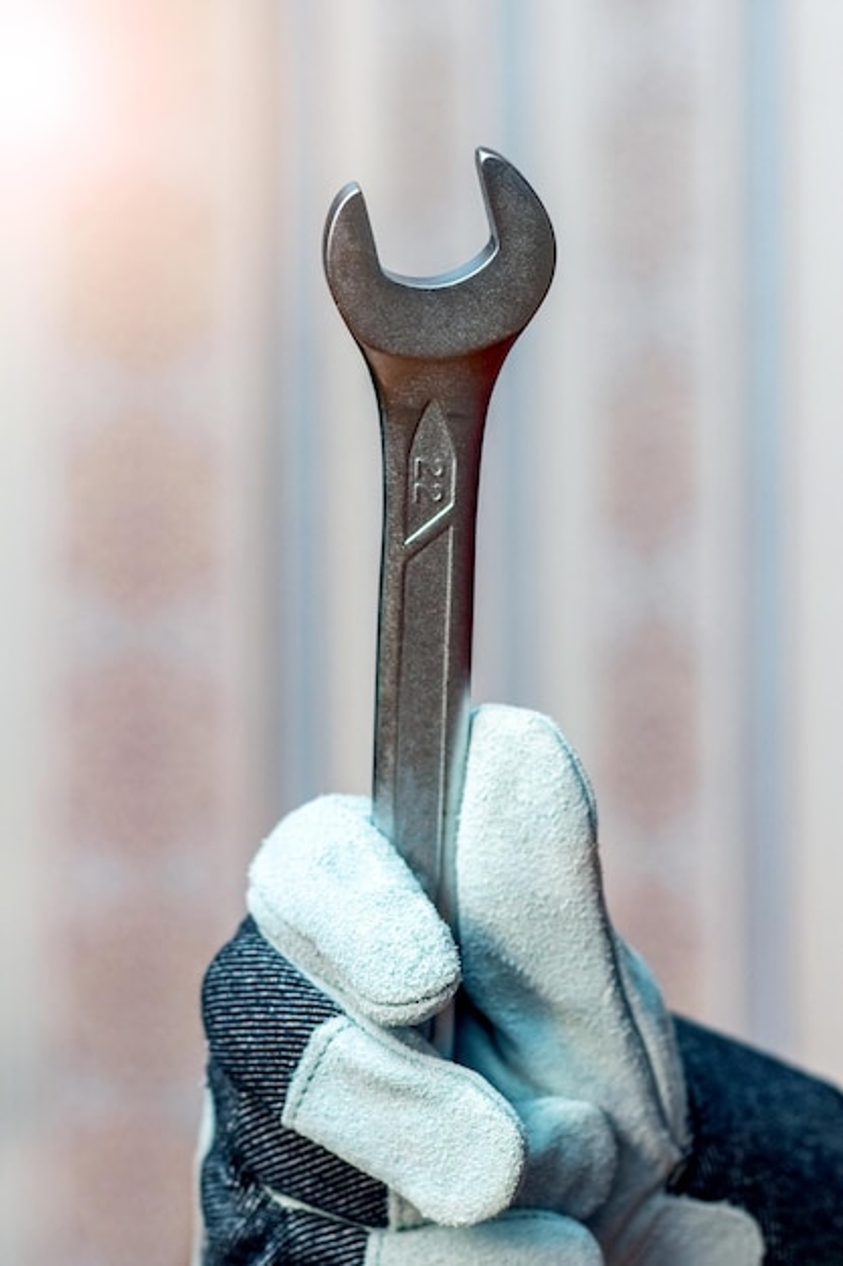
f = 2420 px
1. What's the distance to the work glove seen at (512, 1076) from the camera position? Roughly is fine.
Roughly 0.52 m from the viewpoint.
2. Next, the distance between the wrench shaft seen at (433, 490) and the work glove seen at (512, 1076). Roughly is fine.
Just about 0.14 m.
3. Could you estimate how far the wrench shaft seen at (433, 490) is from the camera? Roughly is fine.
Looks like 0.46 m.
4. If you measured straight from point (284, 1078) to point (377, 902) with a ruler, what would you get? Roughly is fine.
~0.05 m
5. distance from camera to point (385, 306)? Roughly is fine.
That's 0.46 m.
